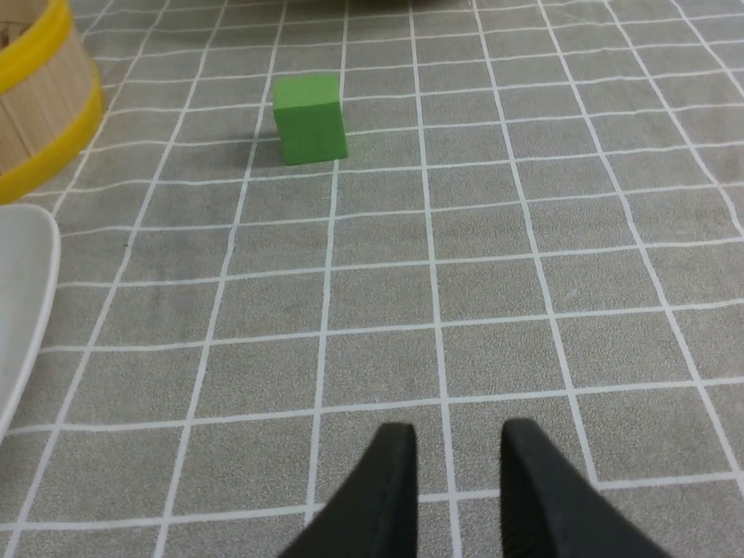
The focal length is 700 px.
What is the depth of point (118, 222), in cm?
34.7
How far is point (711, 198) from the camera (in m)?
0.334
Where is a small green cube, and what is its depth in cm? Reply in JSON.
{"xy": [304, 94], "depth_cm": 35.5}
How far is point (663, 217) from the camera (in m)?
0.326
